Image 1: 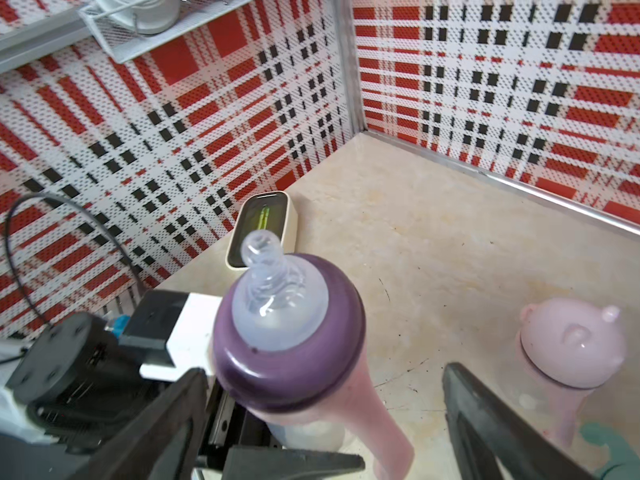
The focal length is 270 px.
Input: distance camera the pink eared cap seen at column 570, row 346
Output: Maybe 22.4 cm.
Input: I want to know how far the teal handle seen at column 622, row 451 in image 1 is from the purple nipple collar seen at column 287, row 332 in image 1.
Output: Just about 32.3 cm.
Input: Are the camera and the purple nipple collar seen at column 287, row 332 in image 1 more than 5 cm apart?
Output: Yes
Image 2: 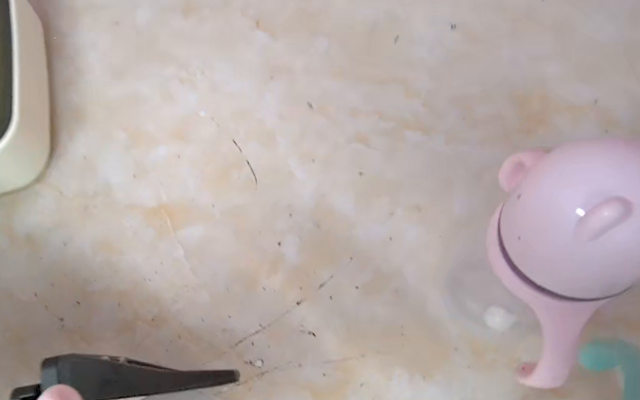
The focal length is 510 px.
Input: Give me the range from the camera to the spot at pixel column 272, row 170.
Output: It's roughly 46.6 cm from the lens.
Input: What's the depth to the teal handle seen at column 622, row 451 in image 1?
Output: It's about 22.5 cm away.
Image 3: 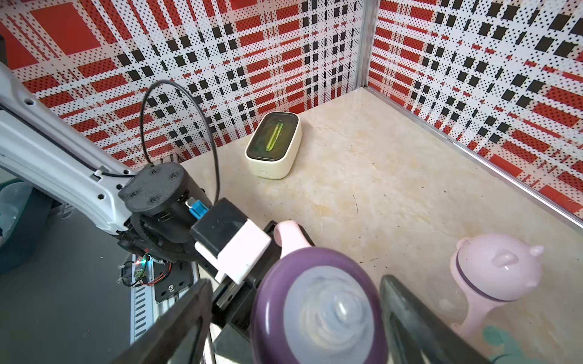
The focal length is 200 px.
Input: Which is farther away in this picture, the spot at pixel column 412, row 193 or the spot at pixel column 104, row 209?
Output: The farther one is the spot at pixel column 412, row 193.
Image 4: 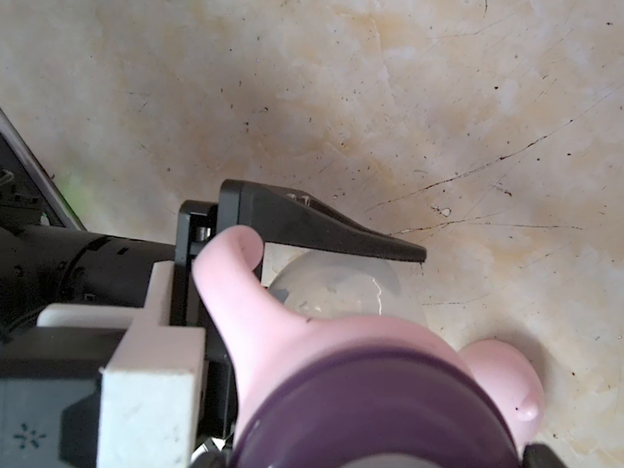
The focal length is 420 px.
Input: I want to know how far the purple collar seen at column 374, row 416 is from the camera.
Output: 7.6 cm.
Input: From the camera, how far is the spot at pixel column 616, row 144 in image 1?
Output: I'd estimate 43.5 cm.
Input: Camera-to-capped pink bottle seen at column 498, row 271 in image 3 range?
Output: 22.6 cm or so.
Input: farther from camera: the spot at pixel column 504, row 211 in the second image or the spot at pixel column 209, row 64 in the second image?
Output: The spot at pixel column 209, row 64 in the second image is further.
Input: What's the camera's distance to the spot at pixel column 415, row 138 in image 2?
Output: The depth is 48.0 cm.
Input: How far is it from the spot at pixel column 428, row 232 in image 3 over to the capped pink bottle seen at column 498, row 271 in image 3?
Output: Roughly 21.9 cm.
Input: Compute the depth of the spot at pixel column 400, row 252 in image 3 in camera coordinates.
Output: Maybe 41.7 cm.
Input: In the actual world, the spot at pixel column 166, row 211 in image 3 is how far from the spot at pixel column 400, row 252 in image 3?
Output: About 42.0 cm.
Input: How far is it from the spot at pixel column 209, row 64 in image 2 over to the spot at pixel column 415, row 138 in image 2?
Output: roughly 20.0 cm
